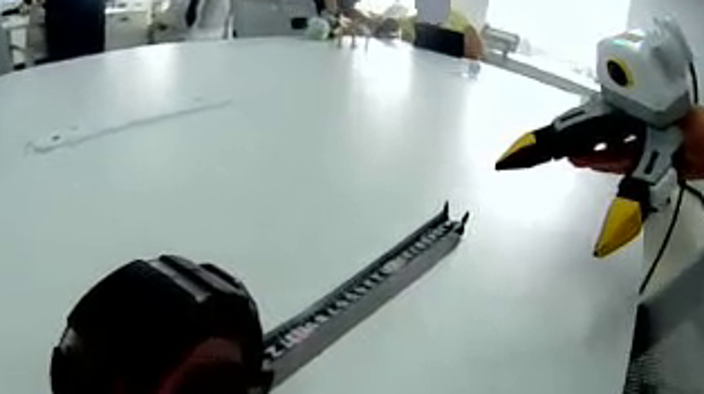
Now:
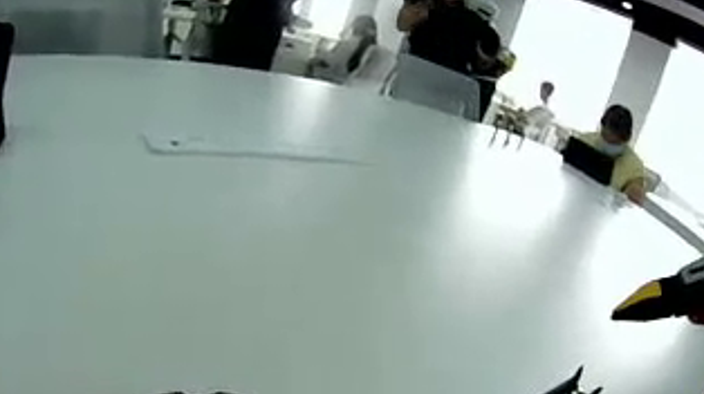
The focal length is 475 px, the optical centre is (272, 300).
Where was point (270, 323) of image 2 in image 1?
[183, 243]
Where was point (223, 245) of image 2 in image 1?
[125, 201]
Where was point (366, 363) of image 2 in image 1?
[267, 248]
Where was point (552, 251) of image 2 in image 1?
[412, 126]
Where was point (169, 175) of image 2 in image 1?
[61, 164]
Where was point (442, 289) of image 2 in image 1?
[316, 180]
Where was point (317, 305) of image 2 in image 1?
[215, 220]
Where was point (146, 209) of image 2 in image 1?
[54, 195]
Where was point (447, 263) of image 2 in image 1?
[315, 159]
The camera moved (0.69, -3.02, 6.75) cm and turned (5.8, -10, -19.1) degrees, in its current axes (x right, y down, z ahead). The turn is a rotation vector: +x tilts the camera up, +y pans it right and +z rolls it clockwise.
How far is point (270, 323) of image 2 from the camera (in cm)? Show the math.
Match in image 1: (183, 243)
Lens distortion: small
Without the rotation = (183, 243) rotated by (-5.8, 10, 19.1) degrees = (281, 279)
Parallax in y = 279 - 323 = -44 px
Pixels from centre = 279 - 300 = -21 px
Depth = (focal length * move down - pixels from centre * move ahead) / parallax = (475 * (-3.02) - (-21) * 6.75) / (-44) = (-1434.5 - (-141.75)) / (-44) = -1292.75 / (-44) = 29.4 cm
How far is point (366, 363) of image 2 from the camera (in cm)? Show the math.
Match in image 1: (267, 248)
Lens distortion: small
Without the rotation = (267, 248) rotated by (-5.8, 10, 19.1) degrees = (359, 310)
Parallax in y = 310 - 363 = -53 px
Pixels from centre = 310 - 300 = 10 px
Depth = (focal length * move down - pixels from centre * move ahead) / parallax = (475 * (-3.02) - 10 * 6.75) / (-53) = (-1434.5 - 67.5) / (-53) = -1502 / (-53) = 28.3 cm
